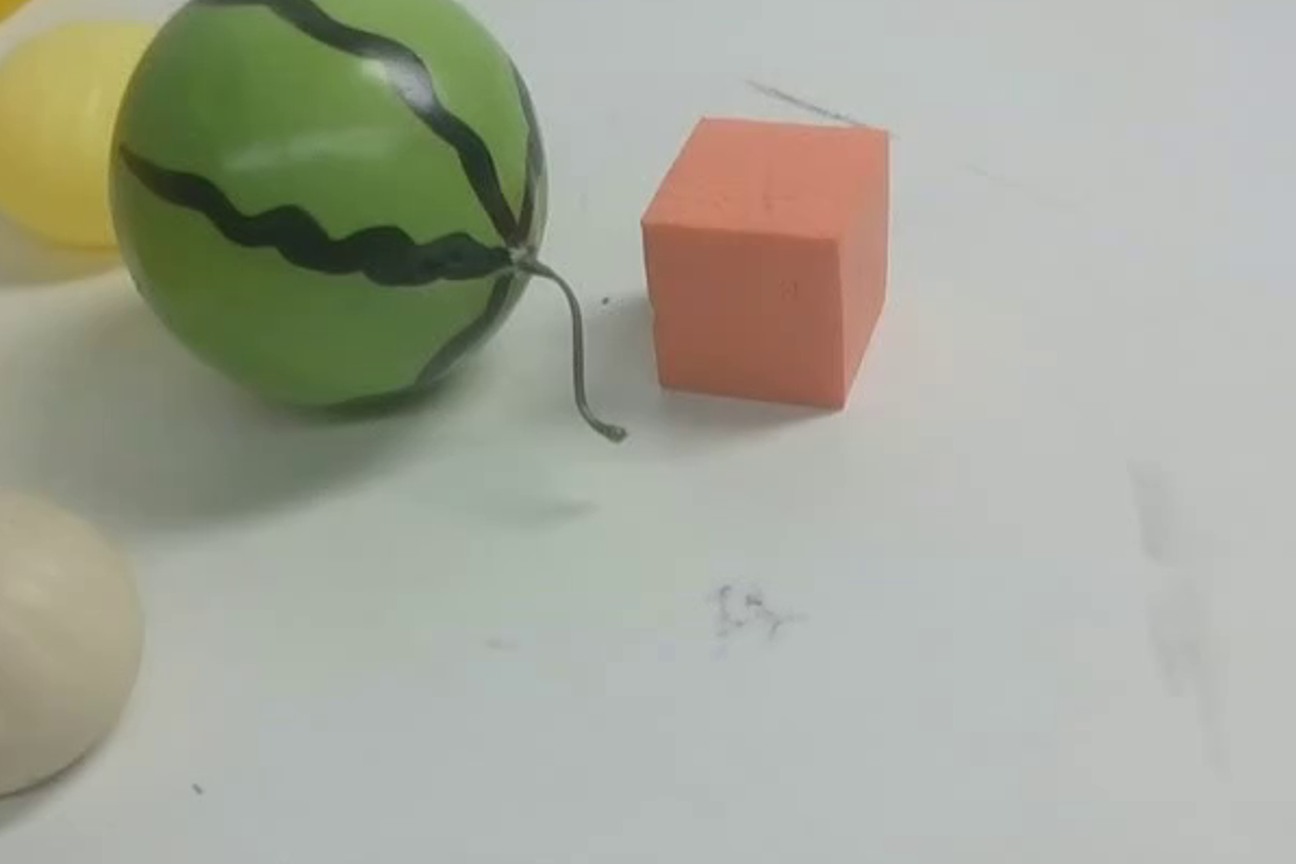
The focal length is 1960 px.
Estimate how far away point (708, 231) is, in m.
0.332
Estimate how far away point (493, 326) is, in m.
0.354
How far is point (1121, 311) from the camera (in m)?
0.355
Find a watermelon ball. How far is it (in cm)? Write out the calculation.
Location: (326, 155)
Endpoints: (136, 285), (543, 173)
Size in the image = √((543 - 136)² + (285 - 173)²) = 422 px
True size ≈ 7.2 cm
Depth = focal length × true size / size in the image = 1960 × 7.2 / 422 = 33.4 cm
